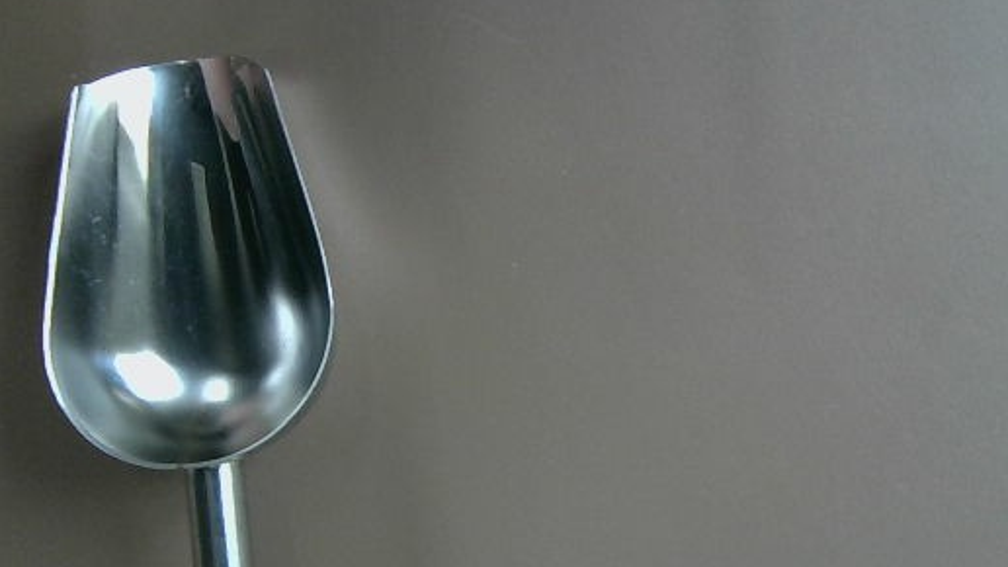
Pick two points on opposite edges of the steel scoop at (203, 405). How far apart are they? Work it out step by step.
True span ≈ 8.0 cm
Edge pixels: (59, 405), (305, 405)
Span in the image = 305 - 59 = 246 px
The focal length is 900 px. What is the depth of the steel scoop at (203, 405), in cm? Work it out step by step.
Depth = focal length · true span / span in the image = 900 · 8.0 / 246 = 29.3 cm
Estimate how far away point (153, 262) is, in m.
0.32
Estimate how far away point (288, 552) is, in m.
0.35
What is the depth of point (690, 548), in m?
0.35
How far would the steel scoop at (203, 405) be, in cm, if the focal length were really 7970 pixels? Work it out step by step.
Depth = focal length · true span / span in the image = 7970 · 8.0 / 246 = 259.2 cm
